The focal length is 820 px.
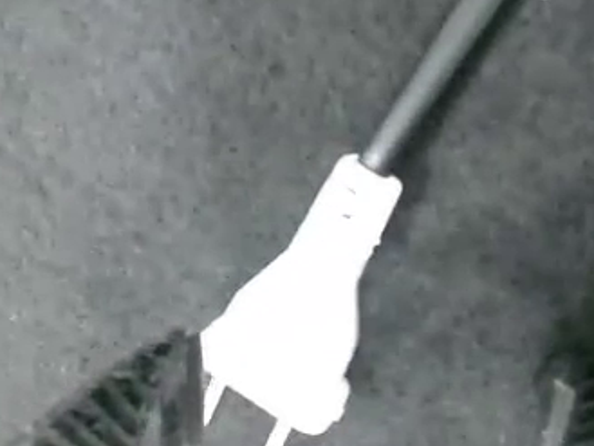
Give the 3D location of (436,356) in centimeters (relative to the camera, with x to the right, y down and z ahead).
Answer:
(2.1, 2.0, 12.4)

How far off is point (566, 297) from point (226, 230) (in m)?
0.052

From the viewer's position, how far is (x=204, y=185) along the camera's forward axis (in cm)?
13.1

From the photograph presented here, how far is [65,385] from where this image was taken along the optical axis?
0.522 feet

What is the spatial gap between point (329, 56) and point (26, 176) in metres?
0.063

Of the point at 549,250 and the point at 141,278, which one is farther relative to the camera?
the point at 141,278

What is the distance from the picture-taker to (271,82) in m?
0.121

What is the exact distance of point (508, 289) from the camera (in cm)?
11.7

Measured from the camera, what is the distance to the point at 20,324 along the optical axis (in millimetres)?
158

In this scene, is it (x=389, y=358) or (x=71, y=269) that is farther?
(x=71, y=269)

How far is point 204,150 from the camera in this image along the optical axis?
0.129 metres

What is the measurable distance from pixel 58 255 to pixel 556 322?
87 millimetres

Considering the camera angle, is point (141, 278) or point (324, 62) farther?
point (141, 278)

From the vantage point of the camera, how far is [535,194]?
0.111m

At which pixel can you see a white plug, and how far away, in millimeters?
[295, 325], 128 millimeters

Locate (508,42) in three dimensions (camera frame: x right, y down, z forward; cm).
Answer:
(2.7, -2.3, 10.6)

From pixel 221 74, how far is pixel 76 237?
0.043 metres

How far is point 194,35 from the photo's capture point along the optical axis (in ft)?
0.404
